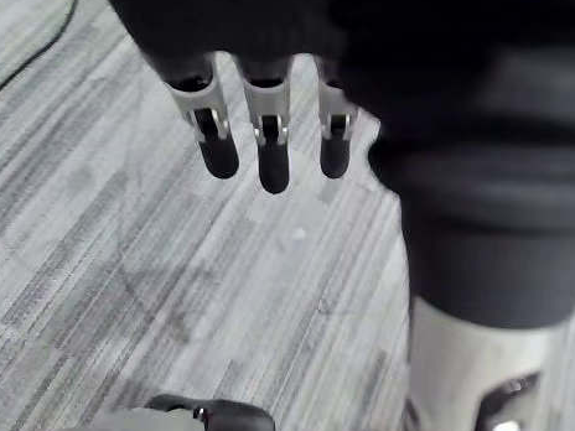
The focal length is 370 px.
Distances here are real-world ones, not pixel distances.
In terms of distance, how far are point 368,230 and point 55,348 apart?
527 mm

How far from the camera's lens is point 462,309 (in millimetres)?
70

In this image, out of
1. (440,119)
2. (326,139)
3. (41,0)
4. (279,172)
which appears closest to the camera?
(440,119)

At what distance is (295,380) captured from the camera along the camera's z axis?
0.590 meters

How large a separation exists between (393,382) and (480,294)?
24.73 inches

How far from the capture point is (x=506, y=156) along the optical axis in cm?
5.2

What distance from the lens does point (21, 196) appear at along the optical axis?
0.612m

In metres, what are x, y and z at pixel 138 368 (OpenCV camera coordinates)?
(-0.220, 0.227, 0.562)

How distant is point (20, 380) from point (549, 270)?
66.7cm

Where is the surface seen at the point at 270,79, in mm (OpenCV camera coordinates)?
(-5, -43, 122)

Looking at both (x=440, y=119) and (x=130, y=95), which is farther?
(x=130, y=95)

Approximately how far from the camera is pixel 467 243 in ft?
0.201

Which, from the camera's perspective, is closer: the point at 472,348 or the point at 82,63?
the point at 472,348

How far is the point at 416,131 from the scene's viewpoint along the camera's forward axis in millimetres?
57

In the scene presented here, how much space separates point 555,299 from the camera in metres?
0.063

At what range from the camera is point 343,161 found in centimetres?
17.6

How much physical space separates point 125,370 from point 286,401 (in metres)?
0.245

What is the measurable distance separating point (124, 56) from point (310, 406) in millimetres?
693

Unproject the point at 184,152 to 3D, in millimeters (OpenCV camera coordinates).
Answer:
(-180, -109, 675)

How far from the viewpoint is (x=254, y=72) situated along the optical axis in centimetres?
11.2

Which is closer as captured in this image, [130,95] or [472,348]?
[472,348]

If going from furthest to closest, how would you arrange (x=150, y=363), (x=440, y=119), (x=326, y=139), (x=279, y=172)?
(x=150, y=363), (x=279, y=172), (x=326, y=139), (x=440, y=119)

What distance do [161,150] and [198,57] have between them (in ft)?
2.041
